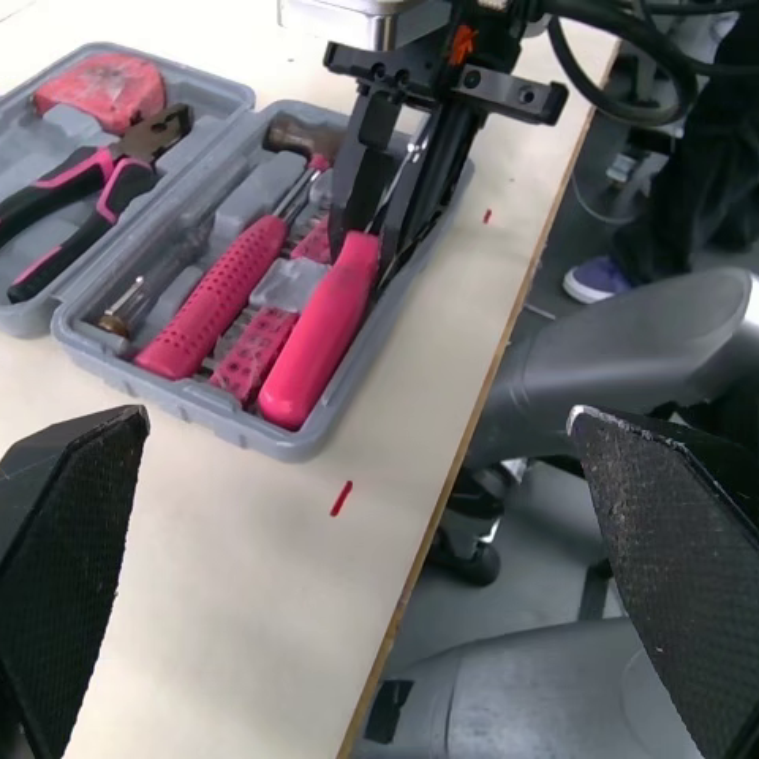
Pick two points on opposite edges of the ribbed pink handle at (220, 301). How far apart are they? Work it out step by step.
Real span ~ 2.0 cm
Endpoints: (199, 283), (236, 314)
Span in pixels = sqrt((236 - 199)**2 + (314 - 283)**2) = 48 px
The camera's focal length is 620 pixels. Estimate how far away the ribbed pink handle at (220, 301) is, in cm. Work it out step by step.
Distance = focal length * real span / span in pixels = 620 * 2.0 / 48 = 25.8 cm
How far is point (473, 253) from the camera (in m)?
0.300
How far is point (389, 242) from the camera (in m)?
0.246
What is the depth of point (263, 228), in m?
0.280
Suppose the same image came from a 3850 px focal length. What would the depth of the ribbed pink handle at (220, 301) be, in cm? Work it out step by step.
Distance = focal length * real span / span in pixels = 3850 * 2.0 / 48 = 160.4 cm
